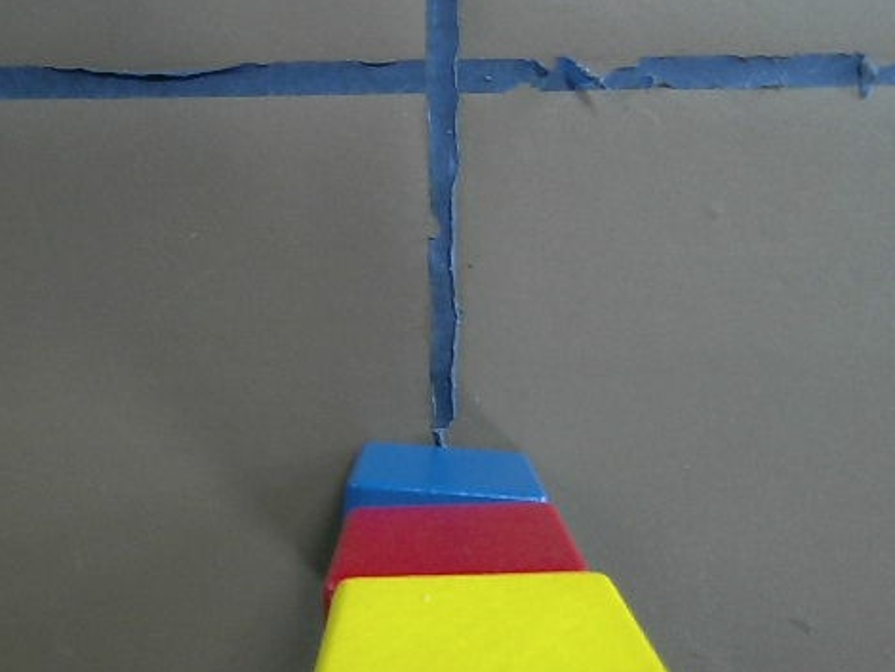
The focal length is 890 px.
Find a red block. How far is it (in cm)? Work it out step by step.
Pixel: (505, 537)
Edge pixels: (333, 560), (564, 525)
Apparent size = sqrt((564 - 333)**2 + (560 - 525)**2) = 234 px
Real size ~ 5.4 cm
Distance = focal length * real size / apparent size = 890 * 5.4 / 234 = 20.5 cm
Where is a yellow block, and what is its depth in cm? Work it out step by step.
Pixel: (471, 657)
Edge pixels: (318, 657), (657, 657)
Apparent size = 657 - 318 = 339 px
Real size ~ 5.3 cm
Distance = focal length * real size / apparent size = 890 * 5.3 / 339 = 13.9 cm
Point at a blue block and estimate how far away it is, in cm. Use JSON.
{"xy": [395, 474], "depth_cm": 23.0}
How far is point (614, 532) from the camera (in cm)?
26.9
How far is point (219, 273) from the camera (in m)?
0.266
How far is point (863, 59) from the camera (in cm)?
26.6
